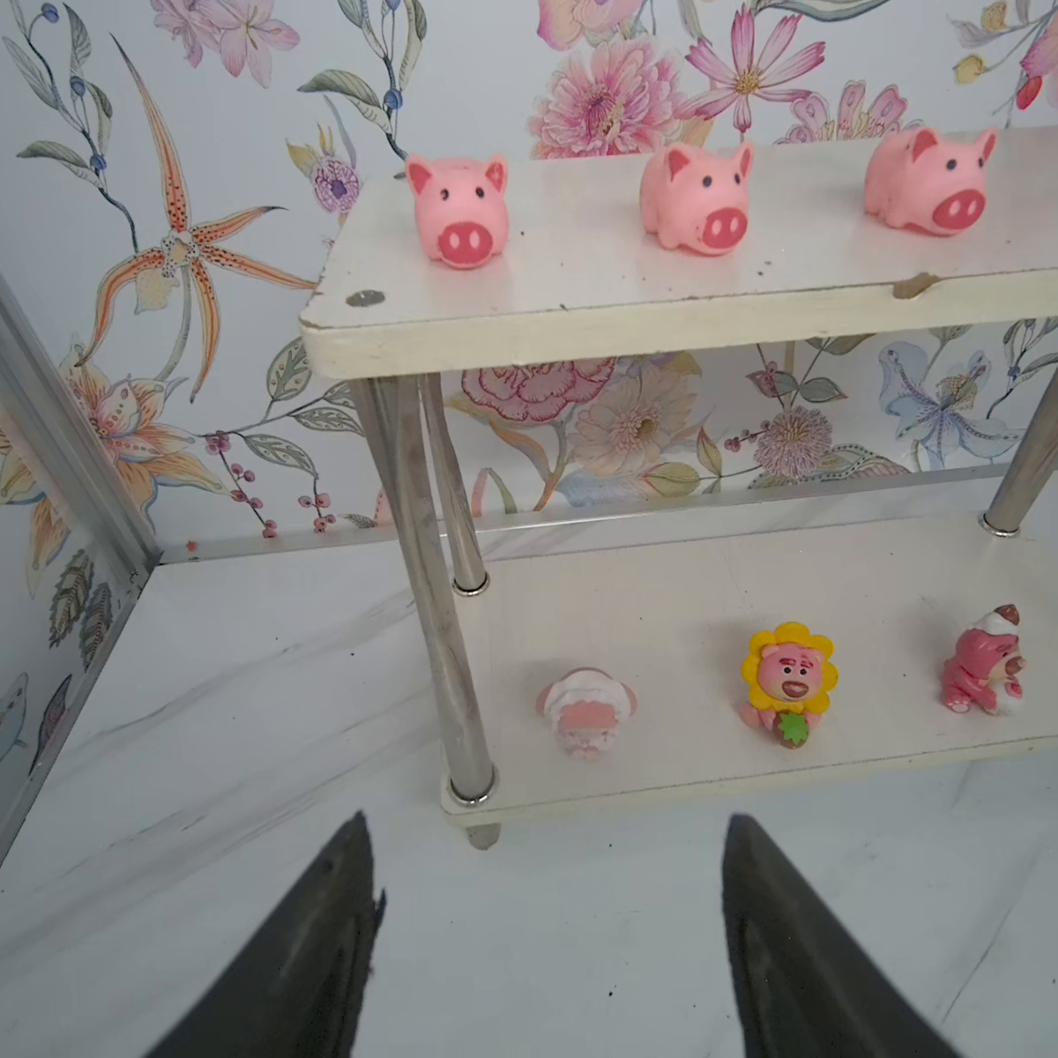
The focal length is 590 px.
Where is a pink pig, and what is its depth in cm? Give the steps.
Pixel: (455, 185)
Edge pixels: (416, 212), (506, 211)
Span in pixels = √((506 - 416)² + (212 - 211)²) = 90 px
True span ≈ 2.9 cm
Depth = focal length · true span / span in pixels = 590 · 2.9 / 90 = 19.0 cm
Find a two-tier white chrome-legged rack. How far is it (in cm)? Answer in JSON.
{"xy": [655, 611], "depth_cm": 45.9}
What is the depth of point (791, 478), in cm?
70.5
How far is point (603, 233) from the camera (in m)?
0.223
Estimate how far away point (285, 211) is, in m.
0.477
